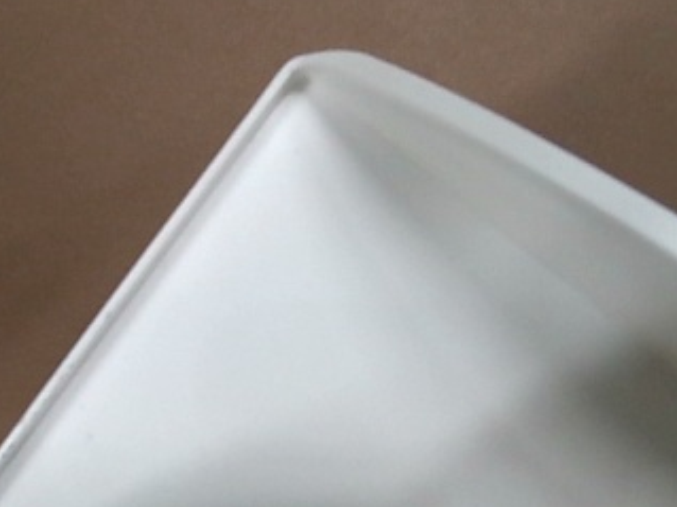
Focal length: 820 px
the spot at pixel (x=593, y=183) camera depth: 0.11 m.
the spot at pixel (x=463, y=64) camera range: 0.30 m.
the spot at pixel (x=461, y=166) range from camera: 0.14 m.
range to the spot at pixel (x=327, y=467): 0.16 m.
